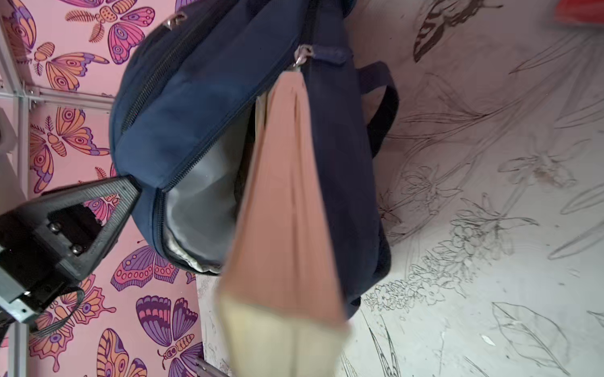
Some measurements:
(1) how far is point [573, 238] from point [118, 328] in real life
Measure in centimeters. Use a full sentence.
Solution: The 3D distance between point [118, 328] and point [573, 238] comes to 86.2 cm.
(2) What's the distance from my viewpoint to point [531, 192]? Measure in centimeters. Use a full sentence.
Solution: The camera is separated from point [531, 192] by 20.5 cm.
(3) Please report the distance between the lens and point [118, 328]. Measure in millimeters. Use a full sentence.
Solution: The distance from the camera to point [118, 328] is 663 mm.
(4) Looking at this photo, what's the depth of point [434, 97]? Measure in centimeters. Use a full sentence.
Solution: The distance between the lens and point [434, 97] is 25.3 cm.
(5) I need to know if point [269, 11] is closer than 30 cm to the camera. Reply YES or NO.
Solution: YES
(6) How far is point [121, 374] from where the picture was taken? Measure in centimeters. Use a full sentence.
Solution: The estimated depth of point [121, 374] from the camera is 64.3 cm.
